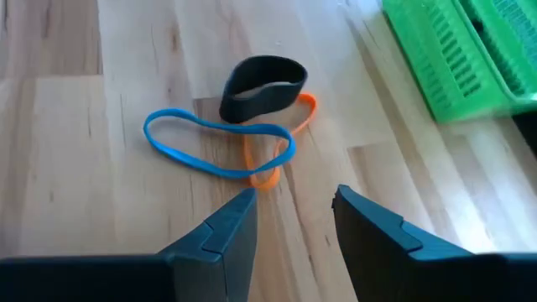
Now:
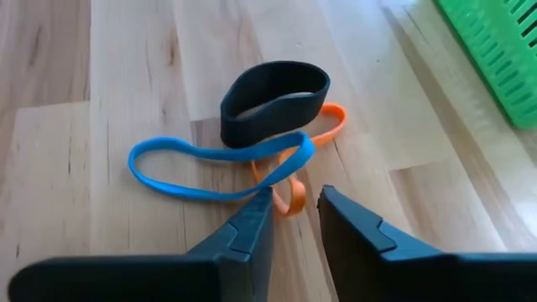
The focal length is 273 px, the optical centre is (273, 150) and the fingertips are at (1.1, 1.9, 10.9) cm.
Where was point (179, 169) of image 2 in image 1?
[185, 137]
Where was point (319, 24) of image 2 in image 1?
[296, 26]
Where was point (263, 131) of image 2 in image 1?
[254, 110]
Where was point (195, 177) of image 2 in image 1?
[198, 144]
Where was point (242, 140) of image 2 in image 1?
[237, 117]
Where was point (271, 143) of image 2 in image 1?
[262, 127]
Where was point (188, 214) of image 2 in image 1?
[194, 180]
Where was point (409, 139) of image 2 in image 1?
[362, 125]
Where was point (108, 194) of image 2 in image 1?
[126, 156]
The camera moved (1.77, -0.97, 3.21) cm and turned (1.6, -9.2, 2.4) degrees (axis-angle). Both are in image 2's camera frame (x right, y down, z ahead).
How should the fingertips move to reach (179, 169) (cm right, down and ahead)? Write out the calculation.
Same point in image 1: (185, 137)
Lens distortion: small
With the camera's turn undone = (185, 137) rotated by (-1.6, 9.2, -2.4) degrees = (231, 148)
Parallax in x = 231 - 179 = 52 px
Pixels from centre = 231 - 273 = -42 px
Depth = (focal length · move right - pixels from centre · move ahead) / parallax = (273 · 1.77 - (-42) · 3.21) / 52 = (483.21 - (-134.82)) / 52 = 618.03 / 52 = 11.9 cm
Right of the camera = (x - centre x) · depth / focal length = (179 - 273) · 11.9 / 273 = -4.1 cm
Down from the camera = (y - centre y) · depth / focal length = (169 - 150) · 11.9 / 273 = 0.8 cm
From the fingertips = (right, down, depth) - fingertips = (-4.1, 0.8, 11.9) - (1.1, 1.9, 10.9) = (-5.2, -1.1, 1.0) cm
Would closing now pinch that exact spot? no
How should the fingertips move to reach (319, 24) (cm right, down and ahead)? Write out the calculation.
Same point in image 1: (296, 26)
Lens distortion: small
With the camera's turn undone = (296, 26) rotated by (-1.6, 9.2, -2.4) degrees = (335, 30)
Parallax in x = 335 - 319 = 16 px
Pixels from centre = 335 - 273 = 62 px
Depth = (focal length · move right - pixels from centre · move ahead) / parallax = (273 · 1.77 - 62 · 3.21) / 16 = (483.21 - 199.02) / 16 = 284.19 / 16 = 17.8 cm
Right of the camera = (x - centre x) · depth / focal length = (319 - 273) · 17.8 / 273 = 3.0 cm
Down from the camera = (y - centre y) · depth / focal length = (24 - 150) · 17.8 / 273 = -8.2 cm
From the fingertips = (right, down, depth) - fingertips = (3.0, -8.2, 17.8) - (1.1, 1.9, 10.9) = (1.9, -10.1, 6.9) cm
Would closing now pinch that exact spot? no
